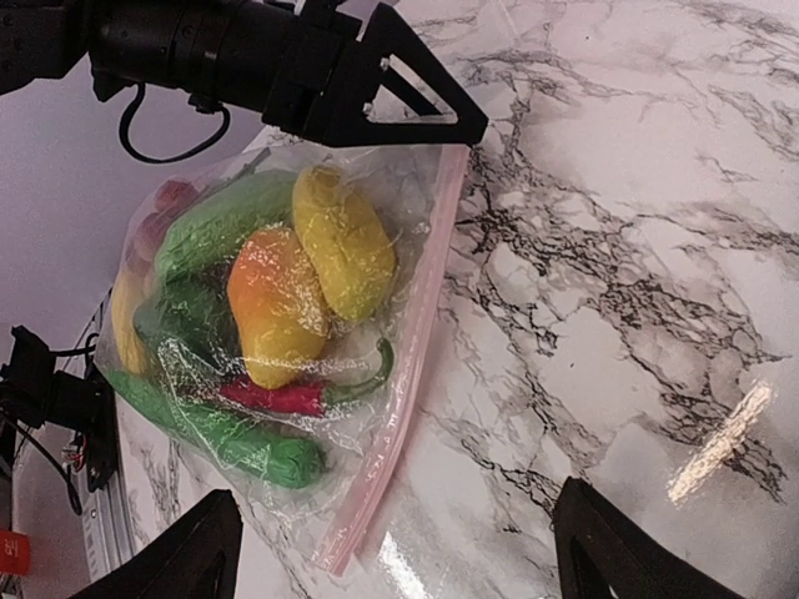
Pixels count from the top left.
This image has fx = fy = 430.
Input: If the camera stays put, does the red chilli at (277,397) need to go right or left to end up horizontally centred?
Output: Right
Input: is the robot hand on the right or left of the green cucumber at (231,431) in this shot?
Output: Right
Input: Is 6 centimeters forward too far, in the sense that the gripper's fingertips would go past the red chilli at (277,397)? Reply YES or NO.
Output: NO
